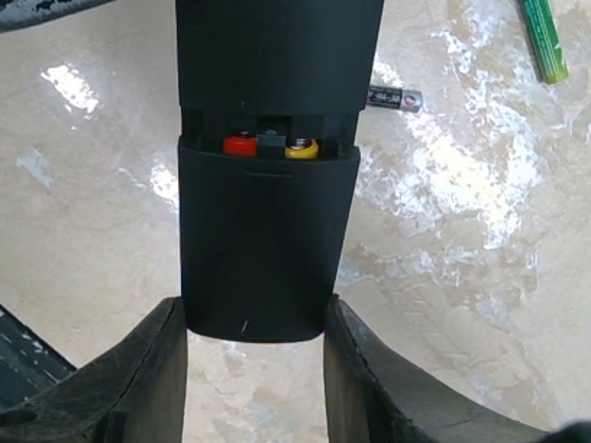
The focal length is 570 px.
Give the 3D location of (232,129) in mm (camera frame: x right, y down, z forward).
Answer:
(-13, -19, 116)

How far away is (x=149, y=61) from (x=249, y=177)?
6.66 inches

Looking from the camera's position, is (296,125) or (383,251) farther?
(383,251)

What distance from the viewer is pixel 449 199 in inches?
11.33

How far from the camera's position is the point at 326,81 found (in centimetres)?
10.9

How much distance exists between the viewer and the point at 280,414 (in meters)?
0.312

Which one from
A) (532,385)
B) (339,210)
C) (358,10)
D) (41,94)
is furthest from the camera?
(532,385)

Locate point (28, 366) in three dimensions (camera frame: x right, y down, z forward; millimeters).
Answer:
(-143, 78, 293)

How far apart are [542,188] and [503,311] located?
0.219 feet

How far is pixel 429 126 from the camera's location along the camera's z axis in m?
0.278

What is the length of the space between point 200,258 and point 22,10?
67 millimetres

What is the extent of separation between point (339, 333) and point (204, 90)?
0.182 ft

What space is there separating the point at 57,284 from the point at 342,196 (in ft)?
0.697

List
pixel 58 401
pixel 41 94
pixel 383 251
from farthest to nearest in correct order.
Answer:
pixel 383 251
pixel 41 94
pixel 58 401

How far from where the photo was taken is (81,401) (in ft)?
0.258

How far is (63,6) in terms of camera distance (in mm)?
77

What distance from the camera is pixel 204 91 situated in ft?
0.363

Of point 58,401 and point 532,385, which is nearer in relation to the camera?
point 58,401

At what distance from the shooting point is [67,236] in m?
0.280

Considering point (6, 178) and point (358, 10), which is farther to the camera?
point (6, 178)

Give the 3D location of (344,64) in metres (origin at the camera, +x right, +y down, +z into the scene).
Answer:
(0.009, -0.029, 0.109)

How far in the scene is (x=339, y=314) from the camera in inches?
5.06

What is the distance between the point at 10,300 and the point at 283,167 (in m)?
0.229
